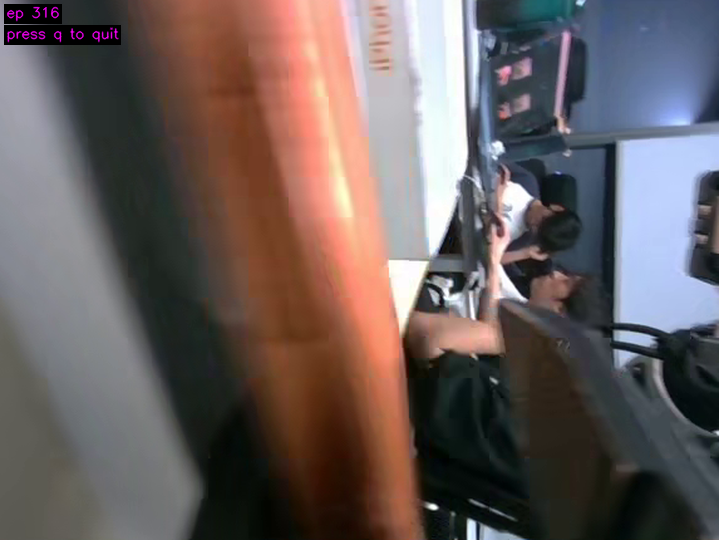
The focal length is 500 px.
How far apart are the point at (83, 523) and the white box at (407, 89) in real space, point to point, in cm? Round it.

Approximately 18 cm

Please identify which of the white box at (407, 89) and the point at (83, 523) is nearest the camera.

The point at (83, 523)

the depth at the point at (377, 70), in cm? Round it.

Approximately 20 cm

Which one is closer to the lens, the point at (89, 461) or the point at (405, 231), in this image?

The point at (89, 461)

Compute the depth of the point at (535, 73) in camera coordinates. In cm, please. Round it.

Approximately 111 cm

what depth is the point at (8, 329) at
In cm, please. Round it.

Approximately 8 cm

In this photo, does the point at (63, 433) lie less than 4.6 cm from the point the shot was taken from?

No

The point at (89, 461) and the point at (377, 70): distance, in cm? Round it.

Approximately 16 cm

